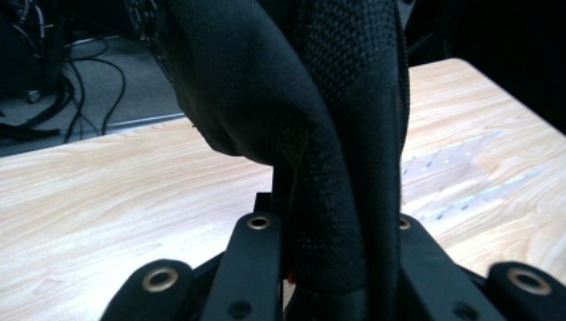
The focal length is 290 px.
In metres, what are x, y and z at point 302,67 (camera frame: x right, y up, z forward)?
(0.004, 0.021, 0.064)

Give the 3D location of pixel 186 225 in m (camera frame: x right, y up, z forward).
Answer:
(-0.131, -0.087, 0.390)

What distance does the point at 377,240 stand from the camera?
0.063 meters

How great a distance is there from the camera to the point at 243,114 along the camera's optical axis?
73 mm

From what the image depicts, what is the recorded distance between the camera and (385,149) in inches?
2.39

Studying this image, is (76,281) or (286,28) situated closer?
(286,28)

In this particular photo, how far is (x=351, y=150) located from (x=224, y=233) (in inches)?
14.89

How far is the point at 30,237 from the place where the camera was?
0.284 metres

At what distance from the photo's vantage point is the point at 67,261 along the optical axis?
0.286 metres

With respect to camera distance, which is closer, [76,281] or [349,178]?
[349,178]

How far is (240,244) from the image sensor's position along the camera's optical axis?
0.070 metres

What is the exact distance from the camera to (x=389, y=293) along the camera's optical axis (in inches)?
2.50

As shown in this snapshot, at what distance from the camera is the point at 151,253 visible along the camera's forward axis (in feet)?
1.103

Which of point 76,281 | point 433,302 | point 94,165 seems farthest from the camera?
point 94,165

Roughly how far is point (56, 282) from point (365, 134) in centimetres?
33.1

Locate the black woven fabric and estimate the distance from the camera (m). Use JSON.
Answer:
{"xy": [314, 119], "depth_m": 0.062}
